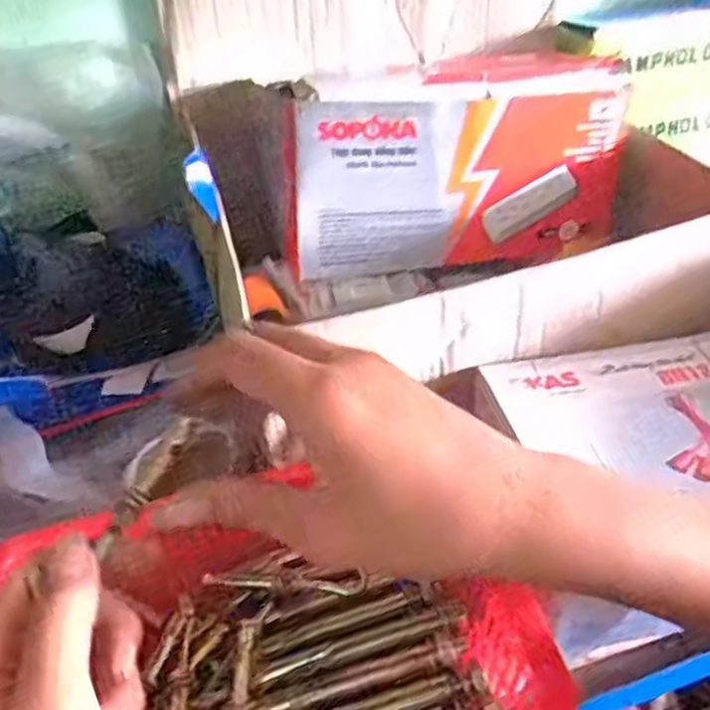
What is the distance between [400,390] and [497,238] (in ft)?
1.001

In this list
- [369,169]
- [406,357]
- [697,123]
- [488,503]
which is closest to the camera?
[488,503]

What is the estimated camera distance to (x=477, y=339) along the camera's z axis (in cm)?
46.1

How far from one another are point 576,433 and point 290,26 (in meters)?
0.389

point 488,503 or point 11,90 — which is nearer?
point 488,503

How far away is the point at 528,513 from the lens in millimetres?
285

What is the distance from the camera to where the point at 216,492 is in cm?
31.2

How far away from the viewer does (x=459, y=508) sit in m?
0.288

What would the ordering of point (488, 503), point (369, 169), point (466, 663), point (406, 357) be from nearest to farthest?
1. point (488, 503)
2. point (466, 663)
3. point (406, 357)
4. point (369, 169)

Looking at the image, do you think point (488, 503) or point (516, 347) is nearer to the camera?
point (488, 503)

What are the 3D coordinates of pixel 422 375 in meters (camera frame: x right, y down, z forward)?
(0.042, 0.013, 0.472)

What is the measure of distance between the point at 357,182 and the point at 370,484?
0.290 m

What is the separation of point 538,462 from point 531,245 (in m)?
0.323

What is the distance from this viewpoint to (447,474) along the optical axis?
28.9 cm

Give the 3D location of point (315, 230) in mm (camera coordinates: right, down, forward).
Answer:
(-28, -89, 534)

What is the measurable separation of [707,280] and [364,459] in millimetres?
326

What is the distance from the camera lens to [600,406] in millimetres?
451

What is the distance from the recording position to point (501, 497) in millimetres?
287

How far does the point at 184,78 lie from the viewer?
0.592m

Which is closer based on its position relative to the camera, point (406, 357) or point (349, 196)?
point (406, 357)

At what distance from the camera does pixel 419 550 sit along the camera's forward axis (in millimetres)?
294

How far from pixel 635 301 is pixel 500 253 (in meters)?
0.131

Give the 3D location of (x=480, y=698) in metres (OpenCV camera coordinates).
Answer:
(0.062, 0.169, 0.370)
